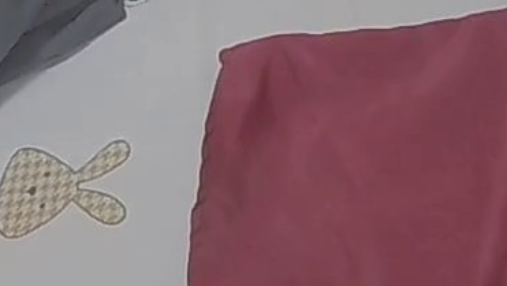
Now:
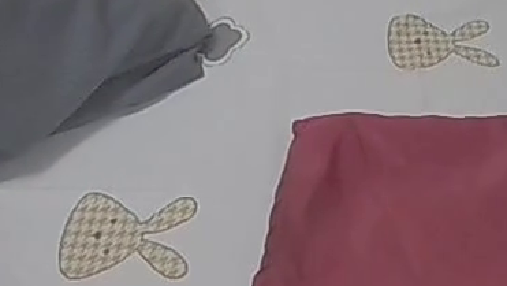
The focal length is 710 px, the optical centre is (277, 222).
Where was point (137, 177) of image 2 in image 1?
[66, 127]
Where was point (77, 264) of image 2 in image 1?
[14, 223]
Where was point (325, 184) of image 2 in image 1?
[257, 109]
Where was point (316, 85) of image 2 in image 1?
[241, 12]
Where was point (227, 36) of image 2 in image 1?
out of view
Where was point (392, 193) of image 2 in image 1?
[327, 111]
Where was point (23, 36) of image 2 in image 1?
out of view
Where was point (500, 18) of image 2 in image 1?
out of view
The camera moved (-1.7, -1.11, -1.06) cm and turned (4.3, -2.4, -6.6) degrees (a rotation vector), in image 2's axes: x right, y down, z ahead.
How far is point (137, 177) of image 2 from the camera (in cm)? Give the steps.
Match in image 1: (66, 127)
Lens distortion: too large to triangulate
Depth: about 43.9 cm
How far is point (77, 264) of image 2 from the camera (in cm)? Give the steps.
Match in image 1: (14, 223)
Lens distortion: too large to triangulate
Depth: about 40.0 cm
